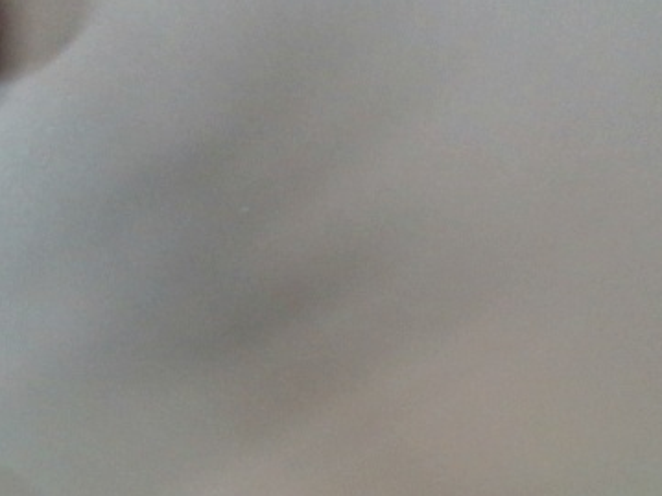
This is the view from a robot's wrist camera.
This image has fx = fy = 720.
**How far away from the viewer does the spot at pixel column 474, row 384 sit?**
Its depth is about 47.0 centimeters.

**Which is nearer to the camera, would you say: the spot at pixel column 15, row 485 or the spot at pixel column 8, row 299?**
The nearer one is the spot at pixel column 8, row 299.

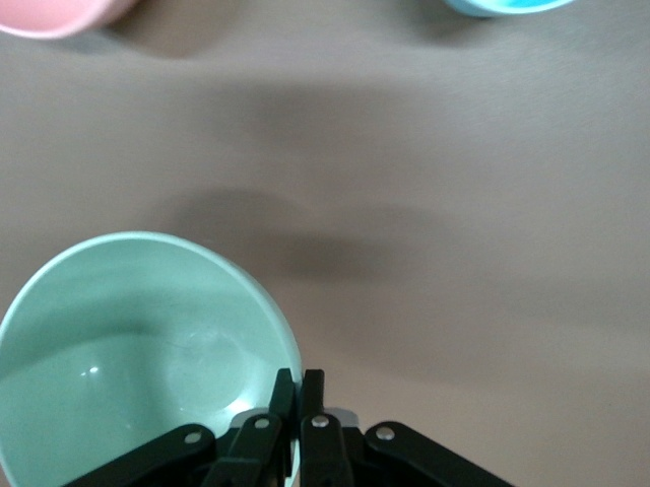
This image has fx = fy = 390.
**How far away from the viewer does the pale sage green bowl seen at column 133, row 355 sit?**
Its depth is about 19.4 centimeters.

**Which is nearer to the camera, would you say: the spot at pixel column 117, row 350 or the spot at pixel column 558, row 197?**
The nearer one is the spot at pixel column 117, row 350.

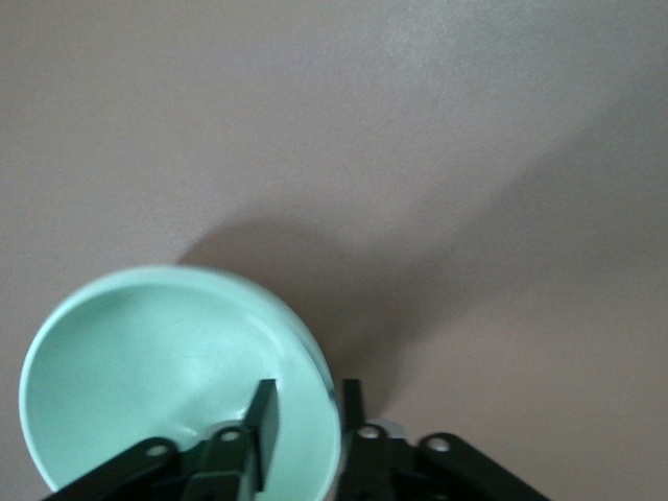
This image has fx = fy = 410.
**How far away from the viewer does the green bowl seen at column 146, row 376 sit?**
Its depth is about 18.7 centimeters.

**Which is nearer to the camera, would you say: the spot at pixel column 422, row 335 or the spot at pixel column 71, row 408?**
The nearer one is the spot at pixel column 71, row 408.

